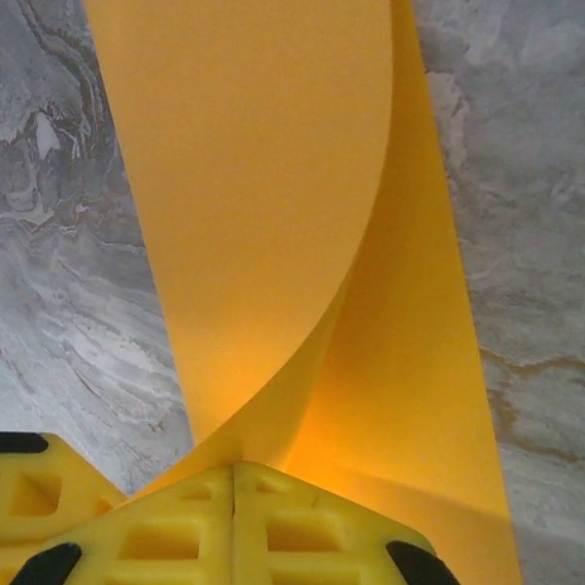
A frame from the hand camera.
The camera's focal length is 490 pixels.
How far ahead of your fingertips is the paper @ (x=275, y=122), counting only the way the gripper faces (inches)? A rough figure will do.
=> 2 in
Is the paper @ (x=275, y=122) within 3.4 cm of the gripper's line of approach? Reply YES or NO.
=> NO
